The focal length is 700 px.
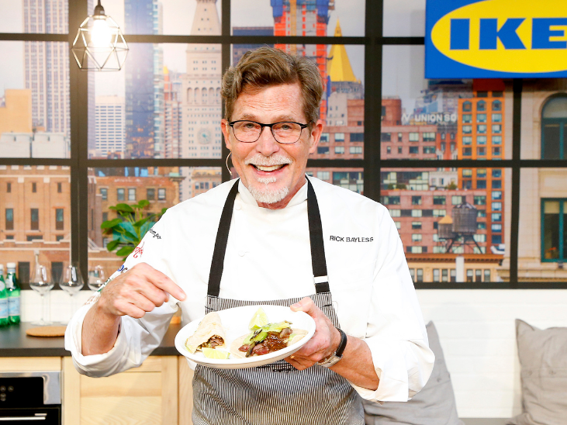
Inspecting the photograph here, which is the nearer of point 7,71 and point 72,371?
point 72,371

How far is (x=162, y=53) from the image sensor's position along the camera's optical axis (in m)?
3.36

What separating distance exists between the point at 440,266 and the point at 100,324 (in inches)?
87.6

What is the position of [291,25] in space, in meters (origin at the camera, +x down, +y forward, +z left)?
(-0.90, 3.42, -0.04)

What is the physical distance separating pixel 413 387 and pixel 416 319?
20 cm

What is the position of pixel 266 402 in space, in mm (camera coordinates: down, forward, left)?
(465, 1707, 42)

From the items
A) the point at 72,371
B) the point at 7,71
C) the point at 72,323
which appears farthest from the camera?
the point at 7,71

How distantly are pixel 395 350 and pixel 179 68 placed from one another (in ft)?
7.24

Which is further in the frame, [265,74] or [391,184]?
[391,184]

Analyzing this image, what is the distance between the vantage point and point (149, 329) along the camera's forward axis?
175cm

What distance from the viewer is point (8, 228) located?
330 centimetres

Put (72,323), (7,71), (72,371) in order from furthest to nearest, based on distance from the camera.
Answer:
(7,71) > (72,371) > (72,323)

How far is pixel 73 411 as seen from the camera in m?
2.72

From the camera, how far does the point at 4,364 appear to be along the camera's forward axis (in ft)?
8.72

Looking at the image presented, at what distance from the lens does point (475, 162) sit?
340cm

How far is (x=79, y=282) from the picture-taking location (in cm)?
315

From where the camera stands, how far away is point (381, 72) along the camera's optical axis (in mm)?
3396

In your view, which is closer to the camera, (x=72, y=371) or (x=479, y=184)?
(x=72, y=371)

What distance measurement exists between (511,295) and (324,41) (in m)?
1.51

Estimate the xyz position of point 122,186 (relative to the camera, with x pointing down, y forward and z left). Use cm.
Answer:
(-12, 335, 77)

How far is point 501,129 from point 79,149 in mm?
2013

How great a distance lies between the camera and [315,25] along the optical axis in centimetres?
342

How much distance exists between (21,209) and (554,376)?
99.9 inches
